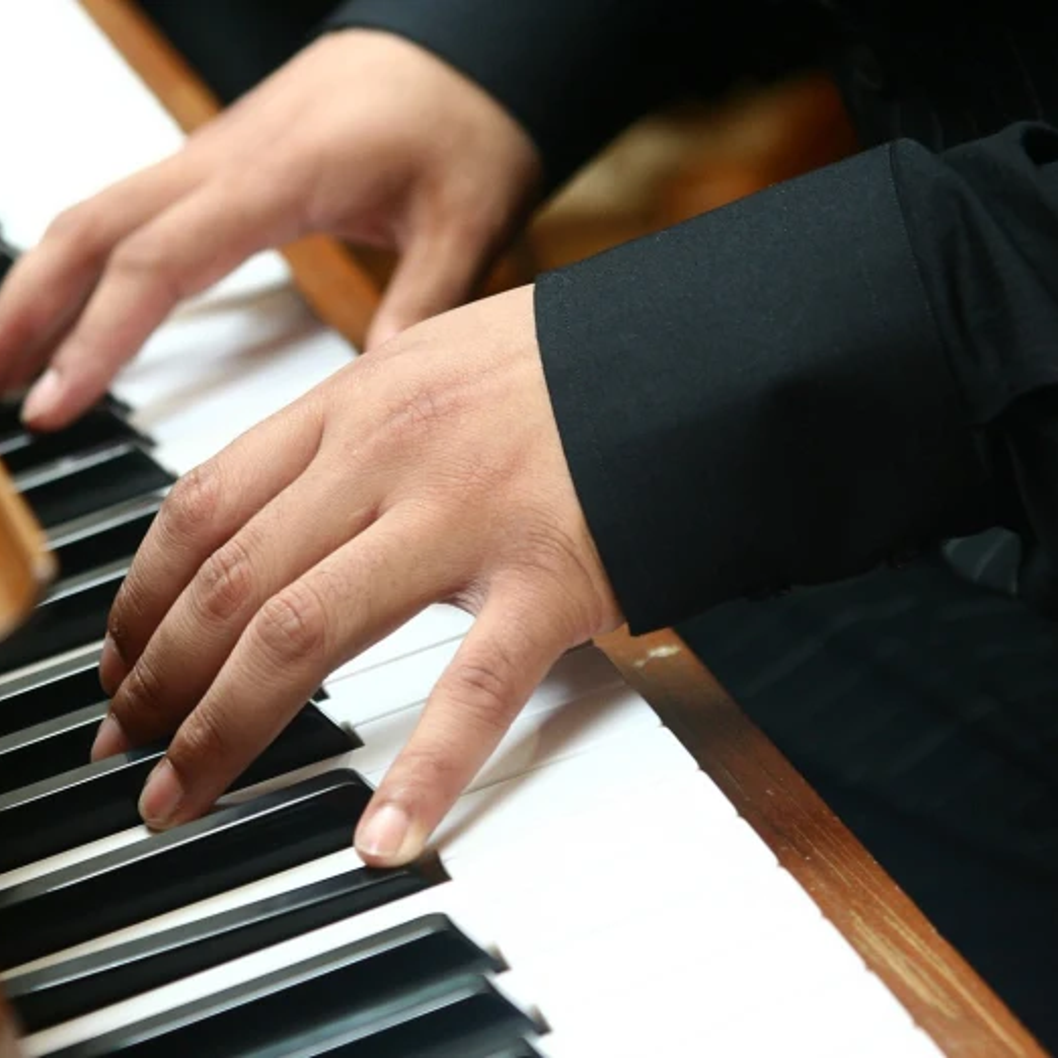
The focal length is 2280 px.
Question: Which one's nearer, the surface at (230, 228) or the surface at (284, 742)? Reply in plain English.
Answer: Should be the surface at (284, 742).

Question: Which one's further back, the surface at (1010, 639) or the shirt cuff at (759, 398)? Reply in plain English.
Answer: The surface at (1010, 639) is further away.

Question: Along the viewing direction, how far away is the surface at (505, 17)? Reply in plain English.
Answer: Estimated at 24.1in.

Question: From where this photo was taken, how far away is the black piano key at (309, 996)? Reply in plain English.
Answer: I'd estimate 16.8in.

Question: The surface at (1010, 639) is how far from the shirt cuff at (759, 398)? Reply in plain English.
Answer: Estimated: 6.2in.

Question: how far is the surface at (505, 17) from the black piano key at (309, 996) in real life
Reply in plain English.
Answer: My estimate is 11.6in.

